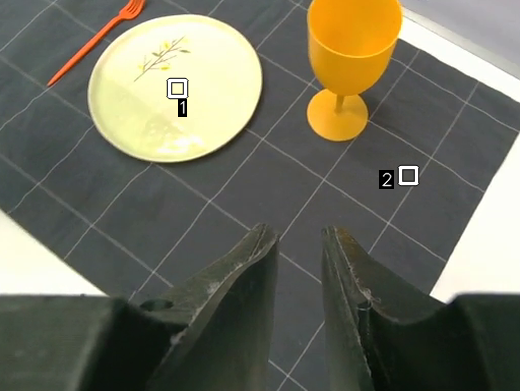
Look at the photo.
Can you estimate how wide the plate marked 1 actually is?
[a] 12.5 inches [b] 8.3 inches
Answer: [b]
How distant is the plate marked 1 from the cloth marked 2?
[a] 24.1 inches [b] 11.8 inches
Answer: [b]
